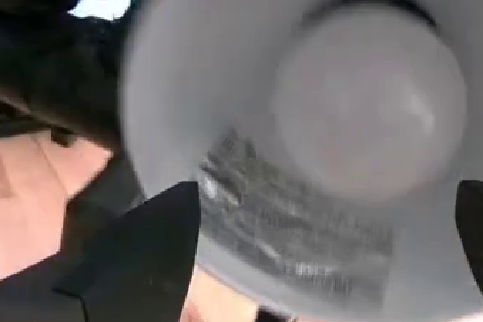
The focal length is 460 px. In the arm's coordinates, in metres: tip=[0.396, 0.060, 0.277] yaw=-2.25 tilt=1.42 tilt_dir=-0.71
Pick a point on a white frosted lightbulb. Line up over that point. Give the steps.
White frosted lightbulb: at (372, 97)
Going straight down, the gripper lands: below the image
Gap right in the image ≈ 0.019 m
Gap up in the image ≈ 0.061 m
Image right, in the arm's axes = (cos(yaw), sin(yaw)) = (cos(-2.25), sin(-2.25)) = (-0.628, -0.778)
Image up, in the arm's axes = (-sin(yaw), cos(yaw)) = (0.778, -0.628)
Move = gap right × image right + gap up × image up = 0.019 × (-0.628, -0.778) + 0.061 × (0.778, -0.628) = (0.036, -0.053) m
Goal = tip + move = (0.396, 0.060) + (0.036, -0.053) = (0.432, 0.007) m
Length of the move = √(0.036² + (-0.053)²) = 0.064 m
Already lined up (within 0.02 m)? 0.064 ≥ 0.02, so no
